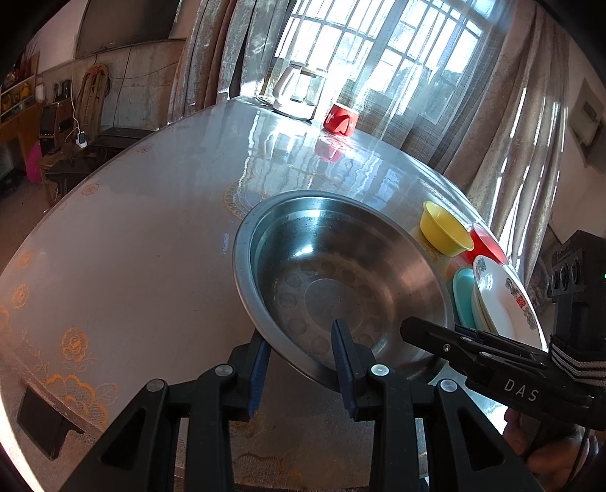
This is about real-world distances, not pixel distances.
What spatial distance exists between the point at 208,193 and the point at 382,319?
22.5cm

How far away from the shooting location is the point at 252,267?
0.451 feet

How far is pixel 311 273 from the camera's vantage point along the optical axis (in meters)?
0.20

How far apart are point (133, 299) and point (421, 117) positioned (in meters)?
1.33

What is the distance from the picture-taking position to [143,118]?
3.288 feet

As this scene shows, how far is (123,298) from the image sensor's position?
0.445 ft

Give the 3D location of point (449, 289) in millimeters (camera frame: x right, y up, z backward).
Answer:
(206, -35, -276)

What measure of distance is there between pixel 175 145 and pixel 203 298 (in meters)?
0.29

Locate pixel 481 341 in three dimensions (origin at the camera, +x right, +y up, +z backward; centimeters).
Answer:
(14.0, -6.0, -13.4)

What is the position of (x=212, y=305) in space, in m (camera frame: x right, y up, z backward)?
(-0.065, -0.031, -0.161)

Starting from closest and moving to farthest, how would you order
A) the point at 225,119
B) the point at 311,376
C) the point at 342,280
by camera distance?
the point at 311,376 < the point at 342,280 < the point at 225,119

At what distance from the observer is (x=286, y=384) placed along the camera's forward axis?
142 millimetres

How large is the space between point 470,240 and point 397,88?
38.19 inches

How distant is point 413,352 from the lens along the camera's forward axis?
154mm

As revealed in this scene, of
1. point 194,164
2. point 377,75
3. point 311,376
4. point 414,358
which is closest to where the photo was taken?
point 311,376

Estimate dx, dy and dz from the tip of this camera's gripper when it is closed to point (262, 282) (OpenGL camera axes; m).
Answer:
(-0.027, 0.022, -0.032)

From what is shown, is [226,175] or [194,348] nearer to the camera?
[194,348]

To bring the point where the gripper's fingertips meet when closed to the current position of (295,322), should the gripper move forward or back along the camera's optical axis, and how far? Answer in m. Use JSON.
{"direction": "forward", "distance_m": 0.041}

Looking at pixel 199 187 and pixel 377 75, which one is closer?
pixel 199 187

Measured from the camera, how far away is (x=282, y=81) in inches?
18.83

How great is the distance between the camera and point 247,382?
0.07 m

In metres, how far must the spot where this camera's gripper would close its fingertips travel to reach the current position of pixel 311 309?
0.05

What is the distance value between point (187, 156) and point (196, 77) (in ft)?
3.25

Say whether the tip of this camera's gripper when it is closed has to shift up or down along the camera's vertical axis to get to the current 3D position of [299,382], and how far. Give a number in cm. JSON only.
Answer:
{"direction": "down", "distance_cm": 4.6}

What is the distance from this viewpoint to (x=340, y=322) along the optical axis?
0.12m

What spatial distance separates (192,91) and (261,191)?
3.638ft

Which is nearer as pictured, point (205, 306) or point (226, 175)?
point (205, 306)
